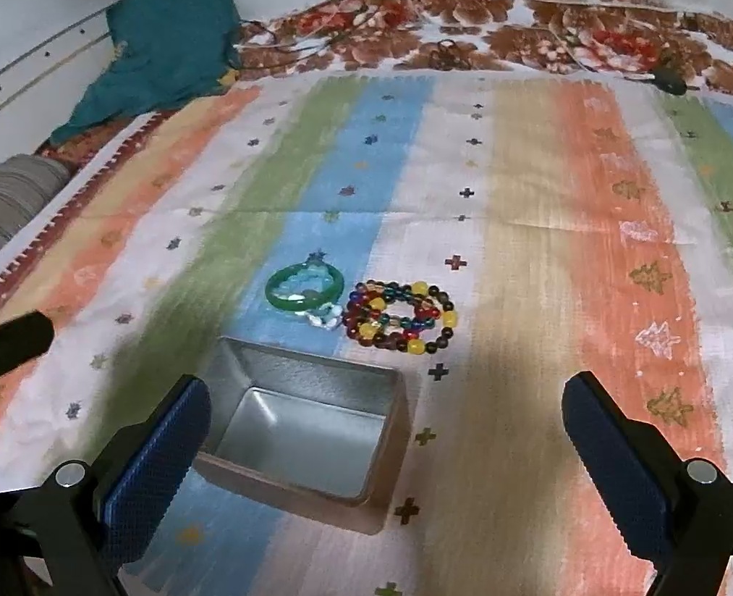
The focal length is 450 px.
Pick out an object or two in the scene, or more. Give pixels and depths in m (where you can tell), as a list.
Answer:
- multicoloured bead bracelet (399, 320)
- striped cloth (540, 237): 0.409 m
- green bangle (305, 287)
- open tin (302, 425): 0.324 m
- floral bedspread (577, 27): 0.708 m

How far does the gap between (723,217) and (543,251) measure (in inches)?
9.76

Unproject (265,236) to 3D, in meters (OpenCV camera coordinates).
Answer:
(-0.113, -0.067, 0.485)

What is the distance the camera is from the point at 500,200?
0.46 metres

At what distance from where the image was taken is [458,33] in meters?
0.79

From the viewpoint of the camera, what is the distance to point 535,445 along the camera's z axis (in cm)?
28.3

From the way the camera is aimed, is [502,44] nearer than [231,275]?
No

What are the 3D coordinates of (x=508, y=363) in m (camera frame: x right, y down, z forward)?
(0.110, 0.052, 0.333)

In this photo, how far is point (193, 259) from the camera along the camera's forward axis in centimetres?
47.6

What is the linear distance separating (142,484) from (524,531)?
24.5cm

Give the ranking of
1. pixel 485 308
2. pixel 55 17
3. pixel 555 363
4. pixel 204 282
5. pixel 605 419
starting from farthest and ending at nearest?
1. pixel 55 17
2. pixel 204 282
3. pixel 485 308
4. pixel 555 363
5. pixel 605 419

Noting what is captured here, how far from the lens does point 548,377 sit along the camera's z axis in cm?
31.7

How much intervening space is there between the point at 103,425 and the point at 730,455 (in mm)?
515

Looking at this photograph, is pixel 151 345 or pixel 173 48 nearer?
pixel 151 345

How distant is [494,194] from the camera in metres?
0.47

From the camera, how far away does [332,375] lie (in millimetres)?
302

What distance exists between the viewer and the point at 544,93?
2.018 ft

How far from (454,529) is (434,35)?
892 mm
